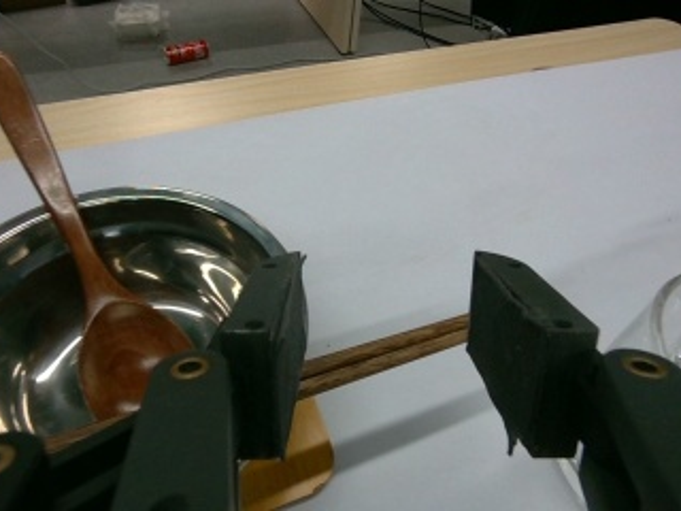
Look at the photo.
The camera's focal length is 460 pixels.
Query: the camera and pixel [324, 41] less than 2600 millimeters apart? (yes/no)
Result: yes
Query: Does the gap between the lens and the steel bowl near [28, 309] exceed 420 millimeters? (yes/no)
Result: no
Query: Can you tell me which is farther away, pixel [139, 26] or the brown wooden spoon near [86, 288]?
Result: pixel [139, 26]
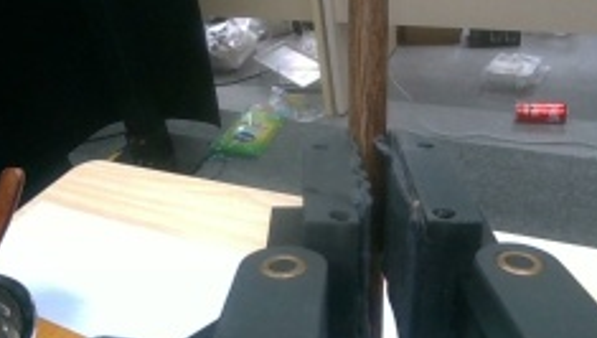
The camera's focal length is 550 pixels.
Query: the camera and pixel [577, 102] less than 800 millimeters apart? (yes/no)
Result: no
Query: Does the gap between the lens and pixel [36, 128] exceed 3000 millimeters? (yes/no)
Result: no
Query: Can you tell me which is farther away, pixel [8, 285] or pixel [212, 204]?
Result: pixel [212, 204]
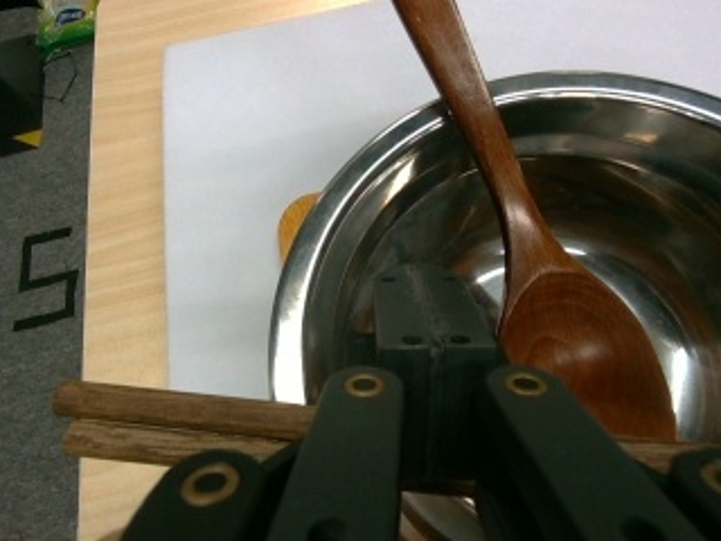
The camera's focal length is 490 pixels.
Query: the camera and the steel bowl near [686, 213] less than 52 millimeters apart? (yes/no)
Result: no
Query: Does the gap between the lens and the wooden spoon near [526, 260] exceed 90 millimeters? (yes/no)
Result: yes
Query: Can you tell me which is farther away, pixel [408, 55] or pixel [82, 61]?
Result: pixel [82, 61]
